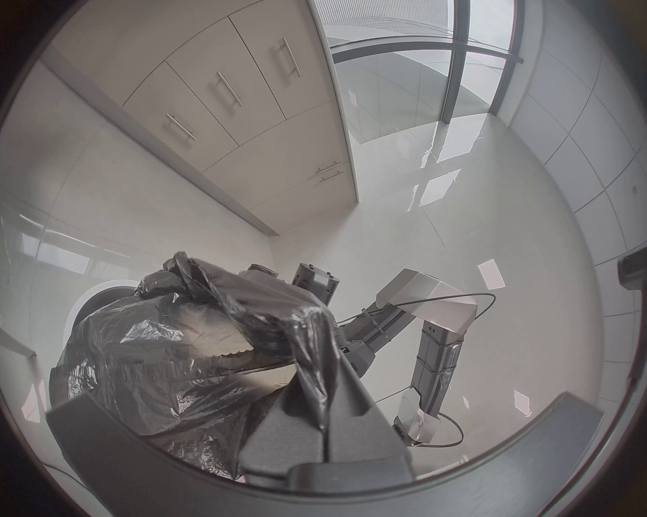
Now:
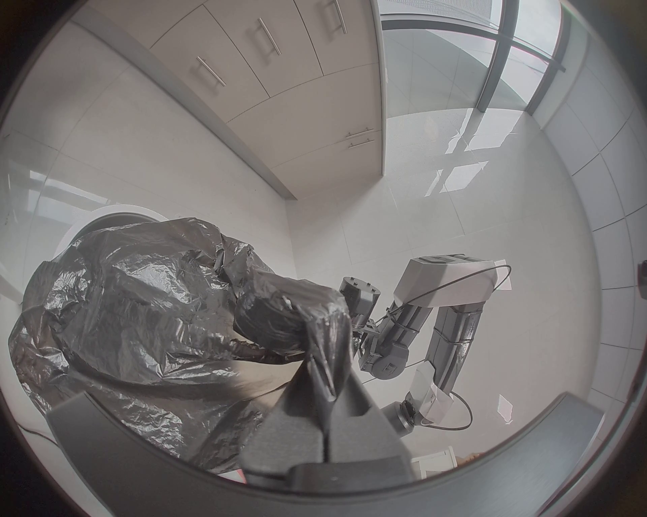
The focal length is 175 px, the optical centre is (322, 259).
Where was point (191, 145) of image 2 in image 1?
[172, 198]
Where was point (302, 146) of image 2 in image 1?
[277, 187]
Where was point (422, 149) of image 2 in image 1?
[393, 171]
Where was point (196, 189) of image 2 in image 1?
[180, 240]
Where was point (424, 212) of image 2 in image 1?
[402, 231]
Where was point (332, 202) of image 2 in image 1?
[313, 234]
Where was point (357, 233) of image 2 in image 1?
[340, 261]
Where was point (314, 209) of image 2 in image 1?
[296, 242]
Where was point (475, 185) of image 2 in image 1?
[449, 196]
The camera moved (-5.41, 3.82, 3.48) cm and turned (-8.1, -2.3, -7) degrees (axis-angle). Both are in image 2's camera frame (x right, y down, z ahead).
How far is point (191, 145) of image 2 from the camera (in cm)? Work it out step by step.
Same point in image 1: (172, 198)
Lens distortion: too large to triangulate
Depth by eye ≈ 51.0 cm
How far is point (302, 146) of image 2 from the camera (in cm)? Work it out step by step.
Same point in image 1: (277, 187)
Lens distortion: too large to triangulate
Depth by eye ≈ 81.3 cm
